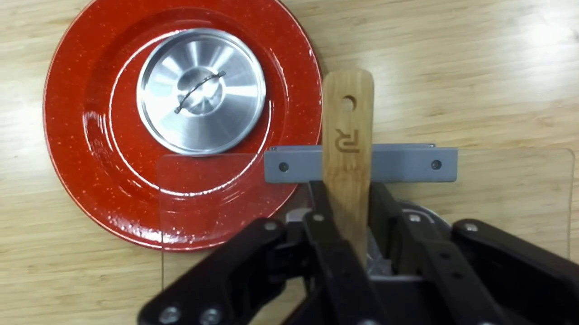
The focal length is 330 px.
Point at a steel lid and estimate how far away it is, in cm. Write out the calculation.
Position in the image: (201, 119)
Edge pixels: (154, 138), (246, 46)
Span in pixels = √((246 − 154)² + (138 − 46)²) = 130 px
Real span ≈ 12.0 cm
Distance = focal length × real span ÷ span in pixels = 330 × 12.0 ÷ 130 = 30.5 cm
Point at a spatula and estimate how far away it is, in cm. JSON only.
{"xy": [348, 140], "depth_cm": 15.9}
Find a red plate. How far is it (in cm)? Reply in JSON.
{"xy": [73, 90], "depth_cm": 30.5}
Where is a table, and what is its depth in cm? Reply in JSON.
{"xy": [475, 104], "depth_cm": 29.3}
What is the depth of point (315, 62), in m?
0.289
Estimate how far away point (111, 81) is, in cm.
31.7
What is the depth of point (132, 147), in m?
0.314
